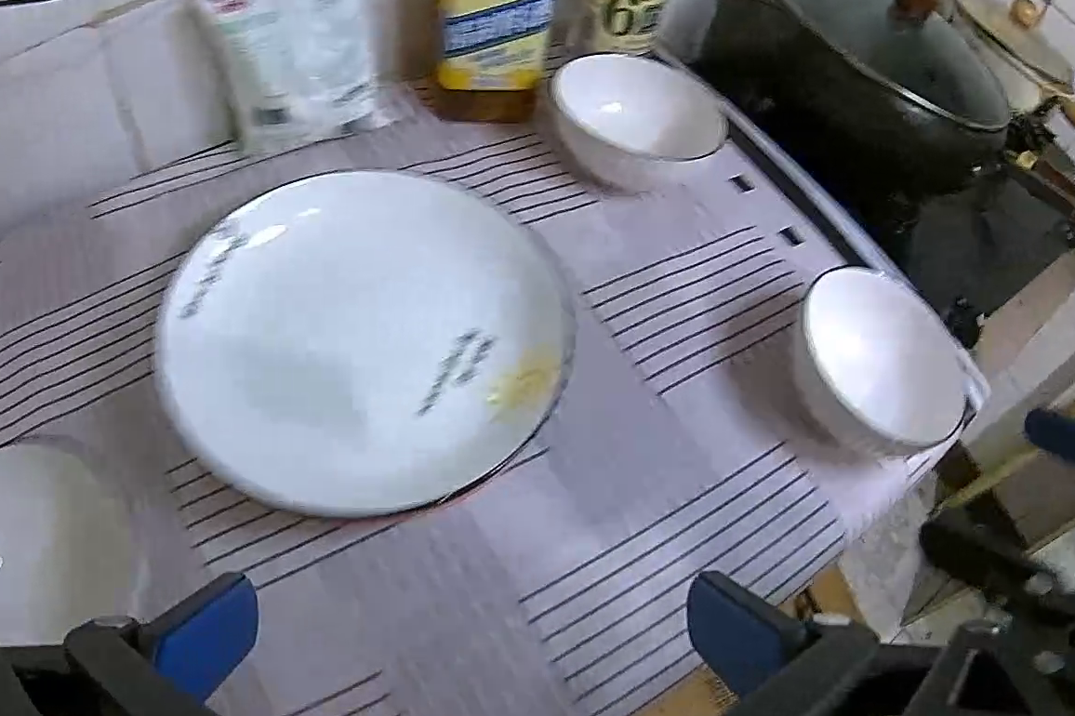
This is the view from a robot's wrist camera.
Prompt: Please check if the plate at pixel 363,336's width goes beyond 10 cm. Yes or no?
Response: Yes.

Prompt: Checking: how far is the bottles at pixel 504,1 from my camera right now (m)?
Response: 0.387 m.

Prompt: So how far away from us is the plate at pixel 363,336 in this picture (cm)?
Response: 37.3 cm.

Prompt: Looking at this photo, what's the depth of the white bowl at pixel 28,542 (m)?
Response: 0.294 m.

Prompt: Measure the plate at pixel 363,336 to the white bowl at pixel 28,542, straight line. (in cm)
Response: 20.9 cm.

